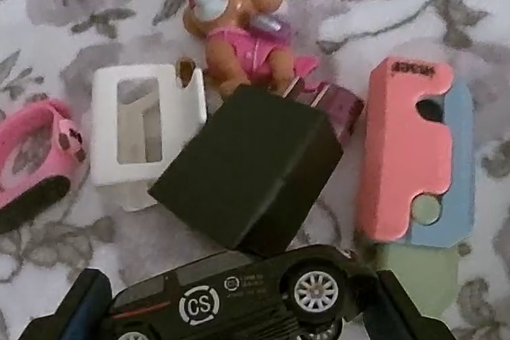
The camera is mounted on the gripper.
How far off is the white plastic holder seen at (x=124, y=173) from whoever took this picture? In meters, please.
The depth is 0.147m.

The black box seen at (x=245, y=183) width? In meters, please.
Roughly 0.043m.

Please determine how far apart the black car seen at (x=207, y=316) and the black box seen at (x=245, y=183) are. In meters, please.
The distance is about 0.046m.

